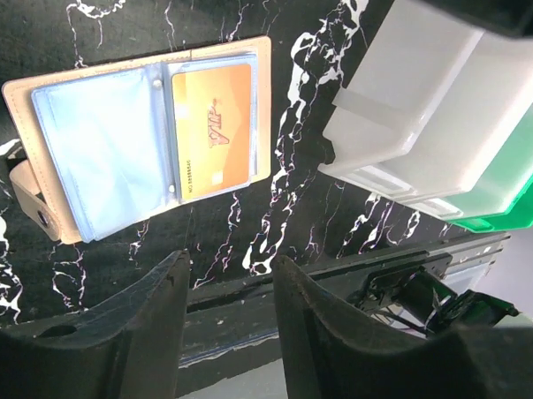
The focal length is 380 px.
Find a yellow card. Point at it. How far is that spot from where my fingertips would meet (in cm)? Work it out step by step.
Where the fingertips would meet: pixel (229, 261), depth ≈ 14.9 cm
Yellow card: pixel (209, 90), depth ≈ 23.6 cm
Ahead = object depth - fingertip depth = 23.6 - 14.9 = 8.7 cm
Right of the fingertips ≈ -1.3 cm
Down from the fingertips ≈ -9.5 cm
Total distance = √(ahead² + right² + down²) = √(8.7² + (-1.3)² + (-9.5)²) = 12.9 cm
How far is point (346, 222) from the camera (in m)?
0.406
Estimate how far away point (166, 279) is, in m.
0.111
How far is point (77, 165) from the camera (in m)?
0.216
